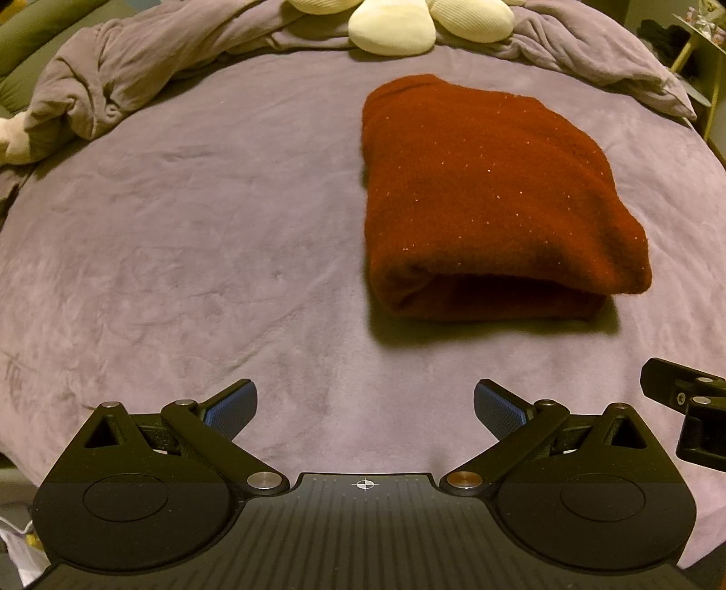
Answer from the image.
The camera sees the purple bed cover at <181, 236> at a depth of 339 millimeters.
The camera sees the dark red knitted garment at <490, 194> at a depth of 201 millimeters.
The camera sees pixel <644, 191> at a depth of 317 millimeters.
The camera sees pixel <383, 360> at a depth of 256 millimeters.
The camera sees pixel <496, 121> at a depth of 251 millimeters.
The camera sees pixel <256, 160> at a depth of 388 millimeters.
